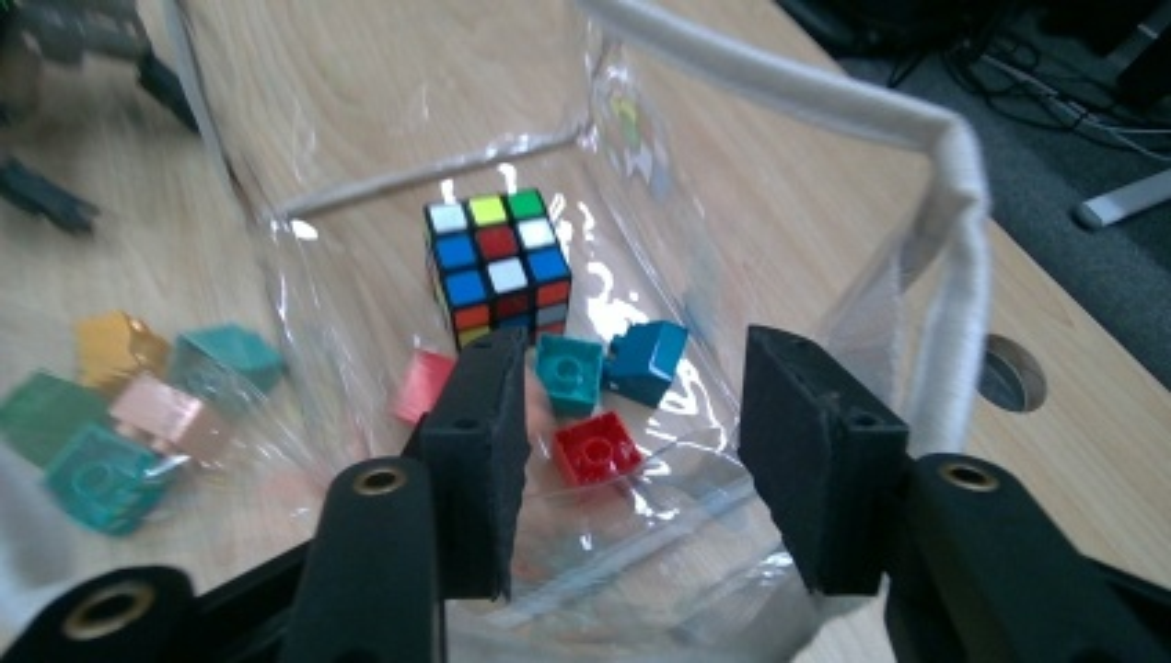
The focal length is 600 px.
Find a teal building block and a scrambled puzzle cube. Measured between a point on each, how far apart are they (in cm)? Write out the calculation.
Teal building block: at (567, 354), depth ~ 28.9 cm
Scrambled puzzle cube: at (498, 266), depth ~ 26.1 cm
Offset in the image plane ~ 4.9 cm
Depth offset = 28.9 - 26.1 = 2.8 cm
Total distance = sqrt(offset in the image plane**2 + depth offset**2) = sqrt(4.9**2 + 2.8**2) = 5.6 cm
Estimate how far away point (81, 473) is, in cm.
23.4
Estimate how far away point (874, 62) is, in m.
1.538
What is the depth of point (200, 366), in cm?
25.8
